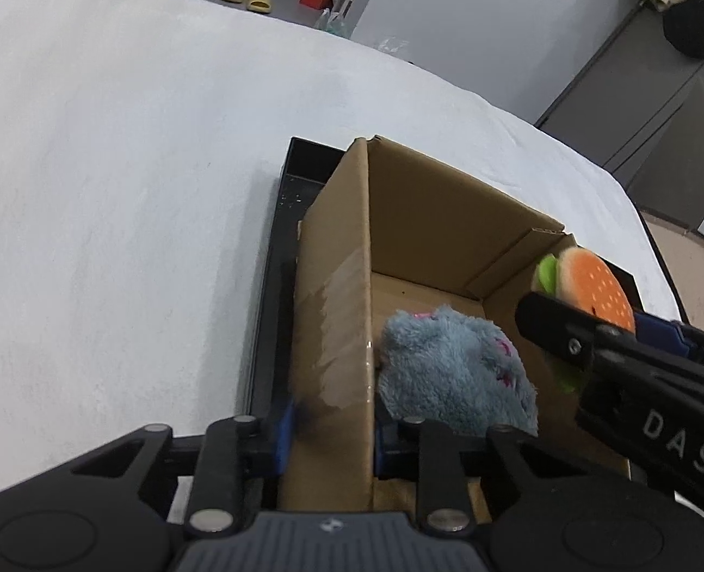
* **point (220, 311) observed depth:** 0.222 m
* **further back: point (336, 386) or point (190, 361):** Point (190, 361)
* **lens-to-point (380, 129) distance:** 0.400 m
